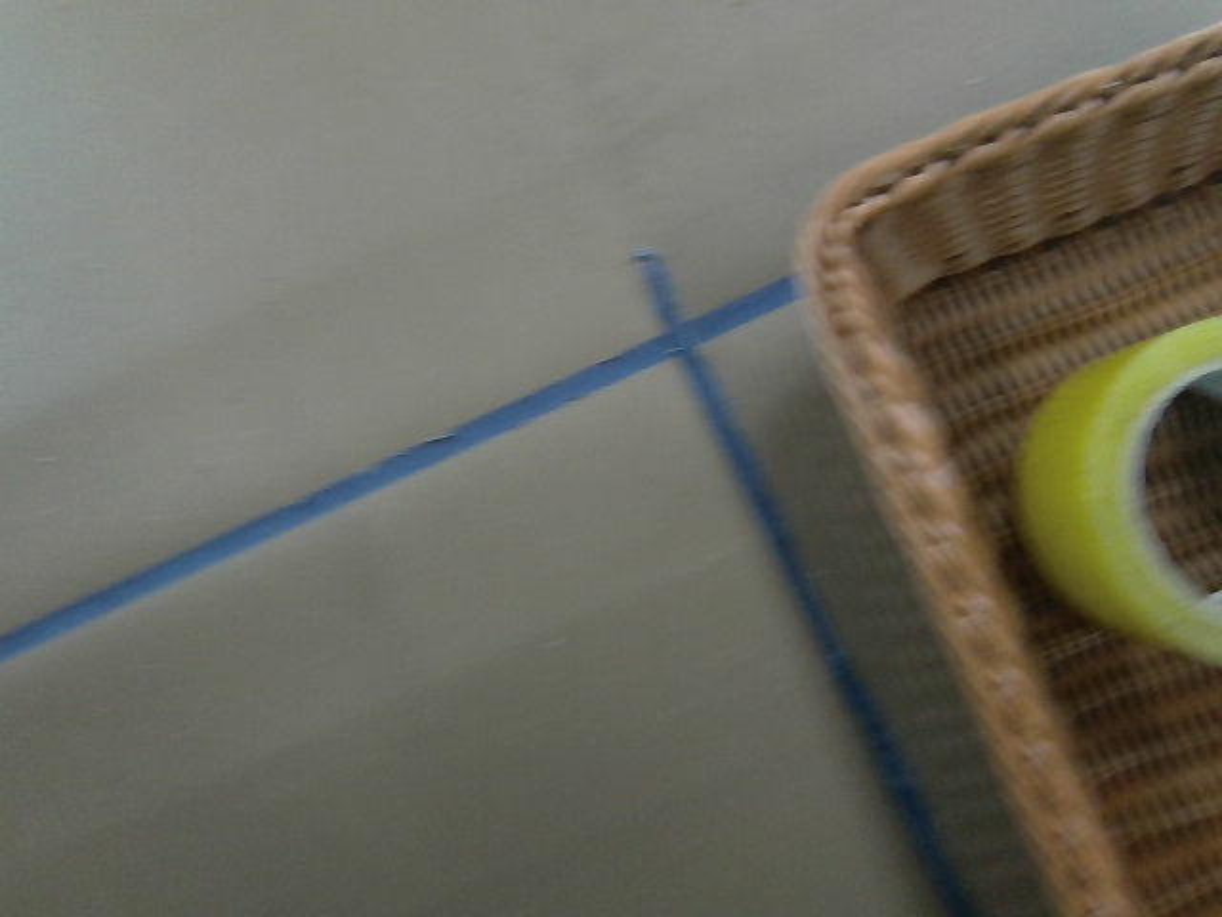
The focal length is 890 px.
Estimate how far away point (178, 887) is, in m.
0.339
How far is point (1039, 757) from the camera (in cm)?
24.8
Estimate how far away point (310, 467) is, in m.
0.344
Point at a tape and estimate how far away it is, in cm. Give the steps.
Pixel: (1089, 533)
Opposite edges: (1119, 352), (1119, 629)
Size in the image = 629 - 352 = 277 px
Physical size ≈ 8.9 cm
Distance from the camera = focal length * physical size / size in the image = 890 * 8.9 / 277 = 28.6 cm
